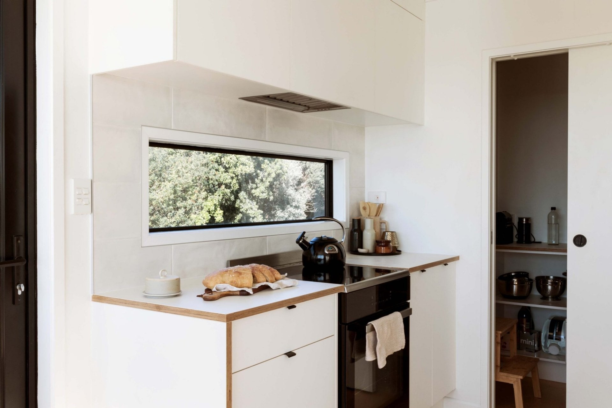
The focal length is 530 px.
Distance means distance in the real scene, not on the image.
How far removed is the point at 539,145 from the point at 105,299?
3.52m

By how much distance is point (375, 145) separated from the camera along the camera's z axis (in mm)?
3385

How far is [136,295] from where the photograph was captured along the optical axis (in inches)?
72.0

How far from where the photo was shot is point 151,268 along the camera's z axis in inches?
79.7

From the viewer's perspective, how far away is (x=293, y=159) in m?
2.92

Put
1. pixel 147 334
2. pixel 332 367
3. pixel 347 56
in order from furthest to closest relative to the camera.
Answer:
pixel 347 56 > pixel 332 367 > pixel 147 334

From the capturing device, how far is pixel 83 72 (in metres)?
1.80

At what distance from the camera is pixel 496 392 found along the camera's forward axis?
141 inches

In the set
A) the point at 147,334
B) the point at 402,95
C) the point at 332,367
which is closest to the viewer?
the point at 147,334

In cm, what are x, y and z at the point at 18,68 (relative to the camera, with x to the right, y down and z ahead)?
(-93, -44, 171)

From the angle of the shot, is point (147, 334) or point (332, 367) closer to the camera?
point (147, 334)

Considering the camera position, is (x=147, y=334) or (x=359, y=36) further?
(x=359, y=36)

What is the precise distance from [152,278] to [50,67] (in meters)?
0.77

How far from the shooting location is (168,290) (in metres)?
1.78

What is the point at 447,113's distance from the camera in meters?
3.14

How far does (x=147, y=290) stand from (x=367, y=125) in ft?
6.41

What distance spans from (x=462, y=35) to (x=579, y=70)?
67cm

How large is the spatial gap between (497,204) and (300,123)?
2.25 meters

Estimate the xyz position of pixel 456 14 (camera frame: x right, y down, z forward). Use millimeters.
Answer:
(892, -1125, 3125)

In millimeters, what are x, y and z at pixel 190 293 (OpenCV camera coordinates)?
(-410, 316, 1870)

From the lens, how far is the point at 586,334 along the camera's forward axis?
2789 mm

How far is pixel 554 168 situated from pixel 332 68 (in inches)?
98.8

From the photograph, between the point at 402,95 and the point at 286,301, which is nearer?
the point at 286,301
